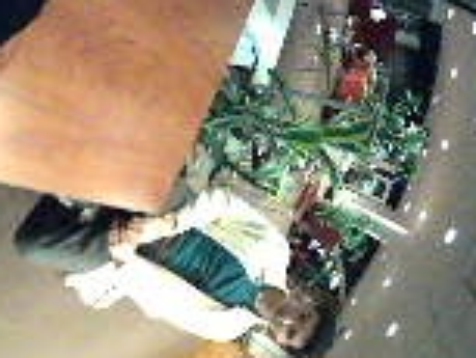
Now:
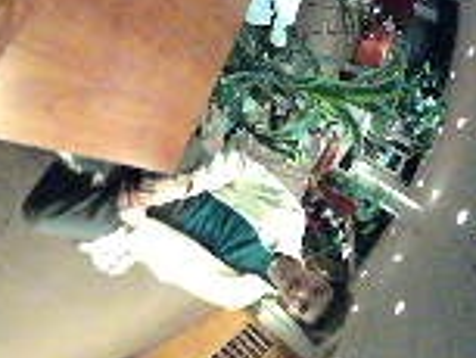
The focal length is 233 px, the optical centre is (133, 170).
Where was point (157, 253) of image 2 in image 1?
[144, 288]
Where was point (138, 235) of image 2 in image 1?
[126, 270]
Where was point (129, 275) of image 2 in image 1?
[116, 309]
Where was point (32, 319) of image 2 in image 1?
[16, 351]
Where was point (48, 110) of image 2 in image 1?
[44, 158]
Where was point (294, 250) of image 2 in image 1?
[279, 281]
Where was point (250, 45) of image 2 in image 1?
[232, 91]
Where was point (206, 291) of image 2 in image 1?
[194, 324]
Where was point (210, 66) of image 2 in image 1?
[194, 115]
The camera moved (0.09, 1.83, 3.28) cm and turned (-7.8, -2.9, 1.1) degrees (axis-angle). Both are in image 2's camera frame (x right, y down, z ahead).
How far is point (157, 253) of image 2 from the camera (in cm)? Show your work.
Same point in image 1: (144, 288)
Lens distortion: too large to triangulate
Estimated depth ≈ 76.8 cm
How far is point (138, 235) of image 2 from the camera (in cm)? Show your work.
Same point in image 1: (126, 270)
Lens distortion: too large to triangulate
Estimated depth ≈ 77.1 cm
